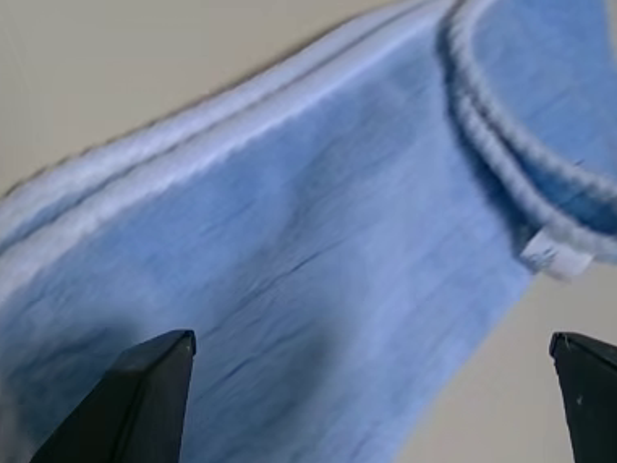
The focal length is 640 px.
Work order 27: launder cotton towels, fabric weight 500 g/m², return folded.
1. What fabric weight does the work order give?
500 g/m²
2. In this image, which is closer: the towel at [331, 211] or the spot at [161, 292]?
the spot at [161, 292]
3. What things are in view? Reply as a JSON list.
["blue cloth with pale edging", "small white tag", "two dark gripper fingers", "beige surface"]
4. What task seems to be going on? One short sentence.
The gripper seems to be handling or about to pick up a piece of fabric, perhaps to fold it.
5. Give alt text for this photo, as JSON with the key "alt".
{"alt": "A blue fabric item with pale trim and a small white tag lies on a beige surface, with dark gripper tips at the lower edges."}
